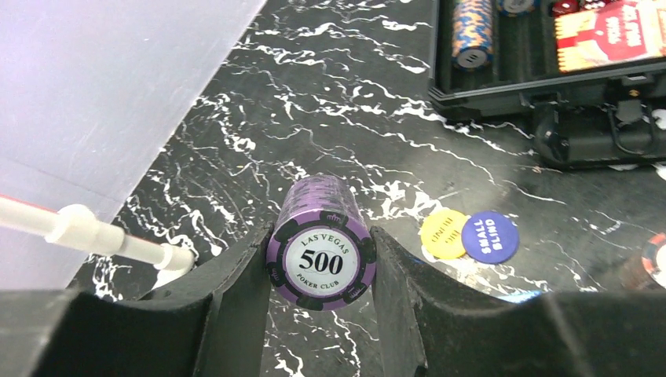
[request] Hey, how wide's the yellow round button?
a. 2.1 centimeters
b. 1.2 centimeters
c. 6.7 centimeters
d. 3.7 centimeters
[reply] d. 3.7 centimeters
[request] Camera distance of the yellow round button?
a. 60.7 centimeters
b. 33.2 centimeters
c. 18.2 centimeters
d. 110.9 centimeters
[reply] b. 33.2 centimeters
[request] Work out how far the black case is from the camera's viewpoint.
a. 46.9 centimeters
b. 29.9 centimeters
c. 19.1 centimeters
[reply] b. 29.9 centimeters
